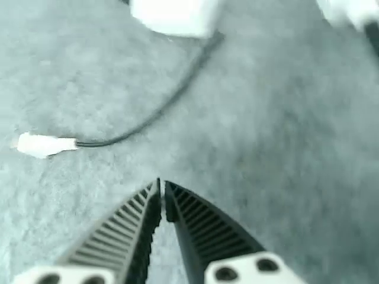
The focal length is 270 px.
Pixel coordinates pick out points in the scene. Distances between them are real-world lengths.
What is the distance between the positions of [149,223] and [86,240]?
0.024m

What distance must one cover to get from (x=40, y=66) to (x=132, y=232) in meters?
0.188

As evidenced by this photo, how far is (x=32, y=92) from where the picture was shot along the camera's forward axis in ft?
0.728

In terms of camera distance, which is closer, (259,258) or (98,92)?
(259,258)

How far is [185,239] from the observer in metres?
0.093

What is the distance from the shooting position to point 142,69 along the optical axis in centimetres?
18.2

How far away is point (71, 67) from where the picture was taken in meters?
0.208

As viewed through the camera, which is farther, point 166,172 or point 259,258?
point 166,172

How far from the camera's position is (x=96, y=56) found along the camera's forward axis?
19.9 cm

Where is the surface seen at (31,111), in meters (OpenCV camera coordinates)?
(-0.124, -0.023, 0.220)

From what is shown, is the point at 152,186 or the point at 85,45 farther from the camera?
the point at 85,45

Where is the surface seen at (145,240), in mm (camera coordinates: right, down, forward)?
(-14, 36, 97)

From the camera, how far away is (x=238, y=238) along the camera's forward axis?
3.50 inches

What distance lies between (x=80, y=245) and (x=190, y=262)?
0.036 metres

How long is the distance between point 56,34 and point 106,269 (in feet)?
0.666

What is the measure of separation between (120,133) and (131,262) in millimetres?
113

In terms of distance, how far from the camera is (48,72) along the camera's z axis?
217 millimetres

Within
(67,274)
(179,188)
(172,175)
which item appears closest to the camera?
(67,274)

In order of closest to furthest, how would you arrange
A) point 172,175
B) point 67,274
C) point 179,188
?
point 67,274
point 179,188
point 172,175

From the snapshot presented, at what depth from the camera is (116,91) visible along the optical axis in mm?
189

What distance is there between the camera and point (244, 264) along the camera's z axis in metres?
0.075

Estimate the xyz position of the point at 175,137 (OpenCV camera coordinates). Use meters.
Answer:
(-0.005, -0.002, 0.166)

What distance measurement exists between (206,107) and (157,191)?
6.4 centimetres
